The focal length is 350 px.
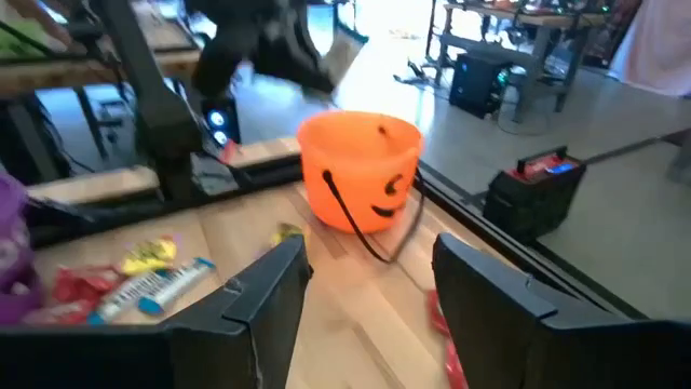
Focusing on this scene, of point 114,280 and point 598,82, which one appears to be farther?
point 598,82

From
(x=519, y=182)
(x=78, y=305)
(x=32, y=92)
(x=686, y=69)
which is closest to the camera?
(x=78, y=305)

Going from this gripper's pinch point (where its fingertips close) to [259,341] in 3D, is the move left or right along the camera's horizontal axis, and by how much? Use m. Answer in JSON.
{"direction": "left", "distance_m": 0.025}

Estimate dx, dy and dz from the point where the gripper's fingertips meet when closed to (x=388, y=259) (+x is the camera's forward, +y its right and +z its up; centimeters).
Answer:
(36.1, 4.9, -7.3)

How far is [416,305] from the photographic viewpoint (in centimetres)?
40.8

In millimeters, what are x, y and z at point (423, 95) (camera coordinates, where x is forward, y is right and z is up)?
(3636, 829, 992)

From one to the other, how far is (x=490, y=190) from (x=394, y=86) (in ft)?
8.39

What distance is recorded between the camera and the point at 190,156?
520 millimetres

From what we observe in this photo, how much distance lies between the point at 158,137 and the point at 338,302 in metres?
0.31

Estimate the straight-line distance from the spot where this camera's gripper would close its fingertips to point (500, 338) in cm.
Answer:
4.5

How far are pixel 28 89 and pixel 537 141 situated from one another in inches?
120.27

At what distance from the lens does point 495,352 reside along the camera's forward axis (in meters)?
0.07

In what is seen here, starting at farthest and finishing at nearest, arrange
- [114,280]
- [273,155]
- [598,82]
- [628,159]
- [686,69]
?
[598,82], [686,69], [628,159], [273,155], [114,280]

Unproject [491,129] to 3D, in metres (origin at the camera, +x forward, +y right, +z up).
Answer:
(2.963, 1.253, 0.527)

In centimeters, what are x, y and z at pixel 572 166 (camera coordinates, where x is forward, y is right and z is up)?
(161.0, 105.9, 11.3)

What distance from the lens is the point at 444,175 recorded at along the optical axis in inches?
90.07

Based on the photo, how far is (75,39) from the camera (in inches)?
48.30

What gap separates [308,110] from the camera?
10.445 feet

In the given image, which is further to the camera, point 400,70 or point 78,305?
point 400,70

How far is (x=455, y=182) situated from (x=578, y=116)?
1.91m

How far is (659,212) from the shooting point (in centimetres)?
200.1

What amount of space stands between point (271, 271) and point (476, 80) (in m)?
3.42

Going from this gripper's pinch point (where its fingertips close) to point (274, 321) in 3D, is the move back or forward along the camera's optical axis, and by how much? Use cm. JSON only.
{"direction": "back", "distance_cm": 3.9}

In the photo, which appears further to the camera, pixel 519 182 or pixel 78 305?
pixel 519 182

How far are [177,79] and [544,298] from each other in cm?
156.2

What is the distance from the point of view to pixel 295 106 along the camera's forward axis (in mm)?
3254

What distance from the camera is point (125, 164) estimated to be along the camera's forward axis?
2.19 meters
